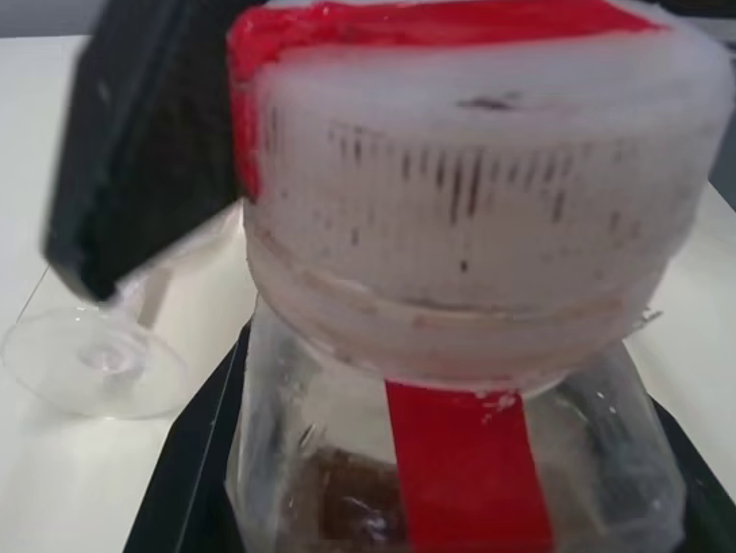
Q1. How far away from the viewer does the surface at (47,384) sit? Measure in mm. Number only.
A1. 220

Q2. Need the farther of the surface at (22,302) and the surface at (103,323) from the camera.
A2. surface at (22,302)

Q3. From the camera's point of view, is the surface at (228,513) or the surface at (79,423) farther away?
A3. surface at (79,423)

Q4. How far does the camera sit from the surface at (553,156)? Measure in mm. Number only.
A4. 58

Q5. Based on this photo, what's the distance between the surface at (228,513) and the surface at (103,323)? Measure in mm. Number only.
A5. 161

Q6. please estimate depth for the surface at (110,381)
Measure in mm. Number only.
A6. 226

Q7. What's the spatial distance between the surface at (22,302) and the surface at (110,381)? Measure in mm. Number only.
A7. 91

